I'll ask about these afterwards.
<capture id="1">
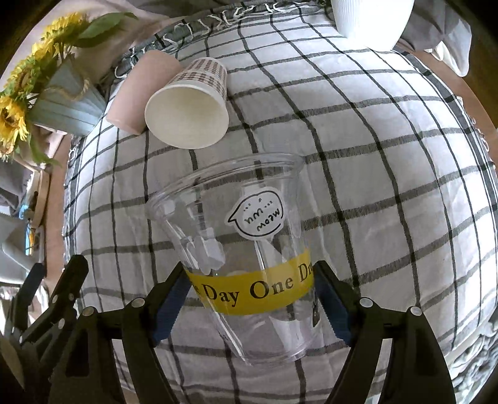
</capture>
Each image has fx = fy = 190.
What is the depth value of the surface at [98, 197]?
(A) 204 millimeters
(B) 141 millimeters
A
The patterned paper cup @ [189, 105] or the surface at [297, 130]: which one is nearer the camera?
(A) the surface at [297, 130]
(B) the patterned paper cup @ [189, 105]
B
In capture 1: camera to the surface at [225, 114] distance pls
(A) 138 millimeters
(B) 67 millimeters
A
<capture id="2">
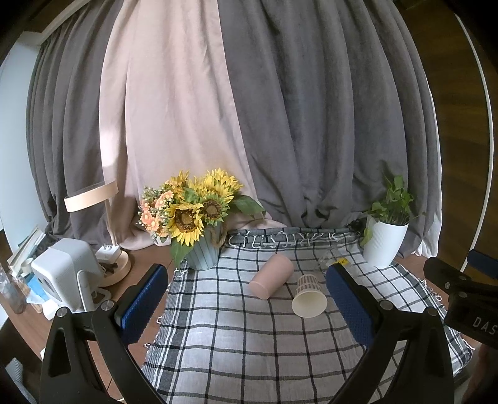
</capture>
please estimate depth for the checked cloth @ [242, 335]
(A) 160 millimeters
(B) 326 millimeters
B
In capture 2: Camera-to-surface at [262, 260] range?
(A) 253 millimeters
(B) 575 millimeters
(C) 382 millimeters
B
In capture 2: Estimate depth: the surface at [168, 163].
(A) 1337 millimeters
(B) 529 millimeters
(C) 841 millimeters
B
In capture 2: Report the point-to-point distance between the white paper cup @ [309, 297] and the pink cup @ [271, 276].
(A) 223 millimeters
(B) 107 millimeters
B
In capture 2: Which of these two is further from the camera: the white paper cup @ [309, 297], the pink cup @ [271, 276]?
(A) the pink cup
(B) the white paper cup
A
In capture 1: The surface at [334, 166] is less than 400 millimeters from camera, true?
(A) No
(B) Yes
B
